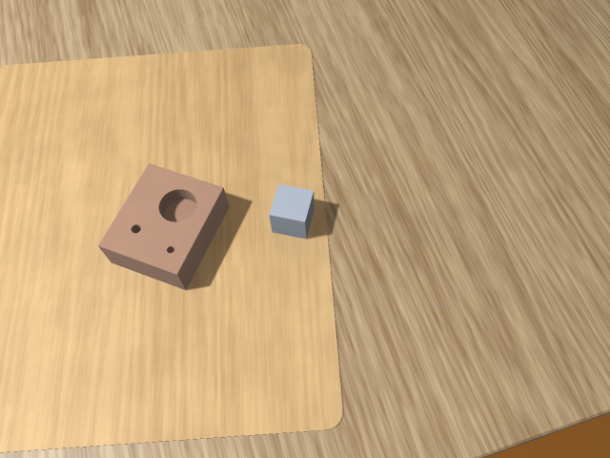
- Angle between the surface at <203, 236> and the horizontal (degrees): 89 degrees
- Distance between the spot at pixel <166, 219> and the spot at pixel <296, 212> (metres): 0.128 m
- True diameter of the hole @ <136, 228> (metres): 0.010 m
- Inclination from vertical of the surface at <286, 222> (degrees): 1 degree
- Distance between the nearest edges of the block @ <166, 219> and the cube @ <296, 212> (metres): 0.052 m
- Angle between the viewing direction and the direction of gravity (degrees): 28 degrees
